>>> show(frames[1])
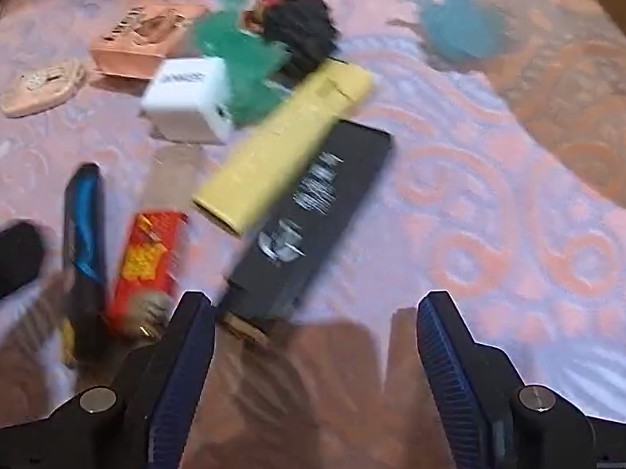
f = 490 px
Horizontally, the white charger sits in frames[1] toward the left.
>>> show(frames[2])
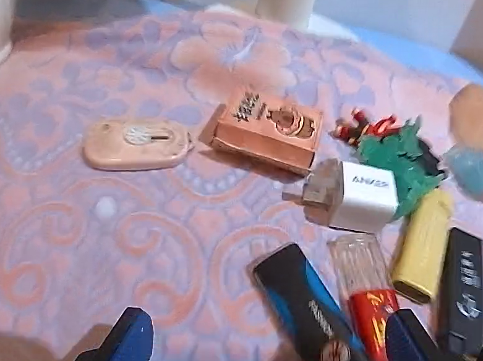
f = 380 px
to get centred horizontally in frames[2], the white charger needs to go left.
